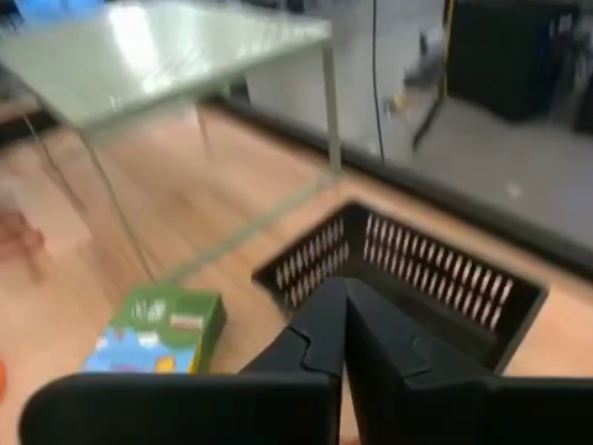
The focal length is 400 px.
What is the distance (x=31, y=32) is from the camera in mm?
448

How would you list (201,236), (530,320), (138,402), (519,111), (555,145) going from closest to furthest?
(138,402) < (530,320) < (201,236) < (555,145) < (519,111)

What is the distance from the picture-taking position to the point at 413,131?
220.8 cm

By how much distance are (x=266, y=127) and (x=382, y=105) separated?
2.13 metres

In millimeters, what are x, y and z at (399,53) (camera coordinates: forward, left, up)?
(3197, -835, 1362)

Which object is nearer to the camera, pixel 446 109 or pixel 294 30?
pixel 294 30

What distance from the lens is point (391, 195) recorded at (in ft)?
1.34

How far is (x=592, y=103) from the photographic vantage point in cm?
198.1

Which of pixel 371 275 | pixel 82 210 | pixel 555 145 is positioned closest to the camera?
pixel 371 275

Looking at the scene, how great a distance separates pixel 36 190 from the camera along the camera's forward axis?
0.49m

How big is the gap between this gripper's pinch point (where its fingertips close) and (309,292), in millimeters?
211

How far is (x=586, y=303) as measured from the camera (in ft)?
0.94

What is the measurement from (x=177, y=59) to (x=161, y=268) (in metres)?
0.18

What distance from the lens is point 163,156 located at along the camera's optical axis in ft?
1.71

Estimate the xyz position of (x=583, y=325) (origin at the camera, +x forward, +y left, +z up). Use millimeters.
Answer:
(273, -203, -73)

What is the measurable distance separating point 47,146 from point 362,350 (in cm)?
63.4

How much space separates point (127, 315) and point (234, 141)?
304mm

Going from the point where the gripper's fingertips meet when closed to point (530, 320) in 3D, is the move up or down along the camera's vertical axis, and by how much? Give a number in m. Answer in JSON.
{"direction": "down", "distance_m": 0.040}

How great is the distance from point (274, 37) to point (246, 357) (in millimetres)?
262

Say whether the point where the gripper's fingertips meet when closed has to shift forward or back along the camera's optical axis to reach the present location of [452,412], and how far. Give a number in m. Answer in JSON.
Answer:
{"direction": "back", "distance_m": 0.068}

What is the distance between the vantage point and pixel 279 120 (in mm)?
522

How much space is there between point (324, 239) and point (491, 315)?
0.13 meters

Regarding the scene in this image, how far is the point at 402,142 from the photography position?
83.83 inches

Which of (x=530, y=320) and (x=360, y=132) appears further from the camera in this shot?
(x=360, y=132)

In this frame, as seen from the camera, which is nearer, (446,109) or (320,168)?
(320,168)

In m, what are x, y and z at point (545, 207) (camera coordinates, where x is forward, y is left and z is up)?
(1.628, -1.043, 0.065)

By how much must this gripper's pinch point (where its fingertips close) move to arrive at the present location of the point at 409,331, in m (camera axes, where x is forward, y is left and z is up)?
(-0.037, -0.006, 0.000)
